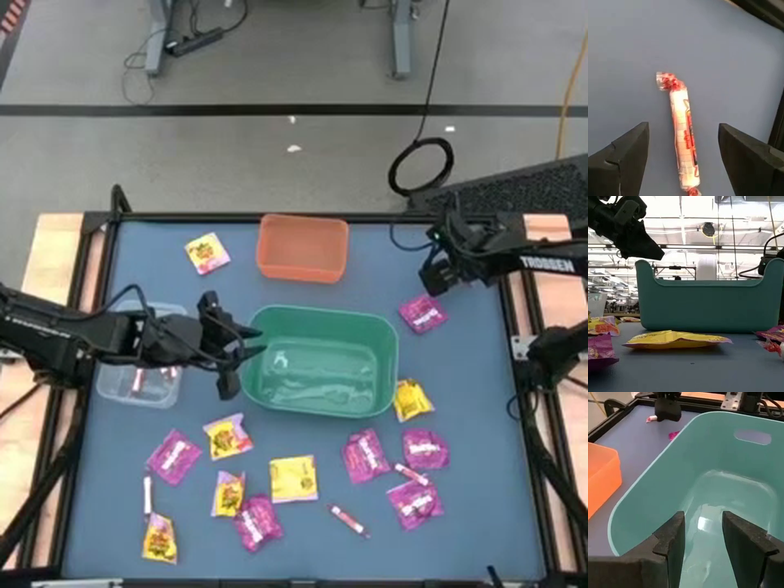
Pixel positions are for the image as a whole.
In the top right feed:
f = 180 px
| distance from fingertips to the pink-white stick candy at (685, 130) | 0.6 cm |
